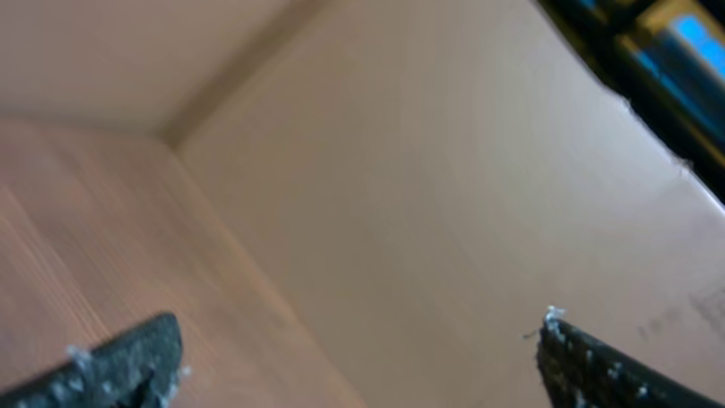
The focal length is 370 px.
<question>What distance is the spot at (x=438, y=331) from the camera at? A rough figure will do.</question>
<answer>743 mm</answer>
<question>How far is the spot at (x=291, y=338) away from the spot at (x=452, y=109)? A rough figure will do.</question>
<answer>540 mm</answer>
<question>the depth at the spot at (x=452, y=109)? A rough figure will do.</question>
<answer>717 mm</answer>
